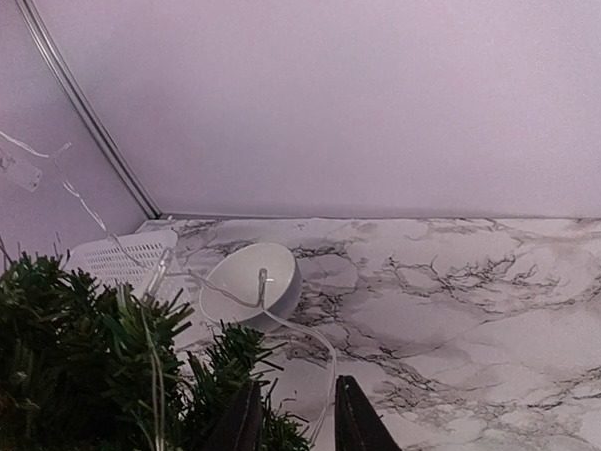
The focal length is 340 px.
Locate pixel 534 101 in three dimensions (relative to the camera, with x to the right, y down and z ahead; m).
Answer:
(0.228, -0.119, 0.266)

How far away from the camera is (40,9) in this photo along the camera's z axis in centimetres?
50.2

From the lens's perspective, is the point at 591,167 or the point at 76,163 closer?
the point at 591,167

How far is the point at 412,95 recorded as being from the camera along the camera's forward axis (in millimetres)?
334

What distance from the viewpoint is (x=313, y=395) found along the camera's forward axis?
0.30m

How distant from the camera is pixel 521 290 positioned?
28.9 centimetres

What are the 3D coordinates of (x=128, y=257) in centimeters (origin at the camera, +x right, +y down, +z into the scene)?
(-28.2, 5.4, 51.7)

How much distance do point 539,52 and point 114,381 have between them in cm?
38.3

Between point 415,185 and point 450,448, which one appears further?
point 415,185

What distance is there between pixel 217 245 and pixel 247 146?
178 millimetres

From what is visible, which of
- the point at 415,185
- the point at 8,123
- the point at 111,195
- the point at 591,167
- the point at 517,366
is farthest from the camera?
the point at 111,195

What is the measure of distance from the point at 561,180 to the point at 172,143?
2.024ft

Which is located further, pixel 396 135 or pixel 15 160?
pixel 15 160

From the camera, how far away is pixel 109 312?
126 millimetres

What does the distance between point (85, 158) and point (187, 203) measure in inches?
11.12

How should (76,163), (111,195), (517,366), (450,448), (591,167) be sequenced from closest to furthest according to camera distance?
(450,448) → (517,366) → (591,167) → (76,163) → (111,195)

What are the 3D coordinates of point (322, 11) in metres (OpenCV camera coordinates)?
(0.024, -0.223, 0.312)

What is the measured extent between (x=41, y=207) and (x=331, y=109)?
2.154ft

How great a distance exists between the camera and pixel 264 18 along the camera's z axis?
347 millimetres

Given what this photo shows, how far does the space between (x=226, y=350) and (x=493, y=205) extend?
1.143 feet

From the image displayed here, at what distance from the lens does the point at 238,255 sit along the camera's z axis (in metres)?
0.42

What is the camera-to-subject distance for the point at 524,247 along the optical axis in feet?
1.06

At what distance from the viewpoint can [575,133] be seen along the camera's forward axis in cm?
26.0
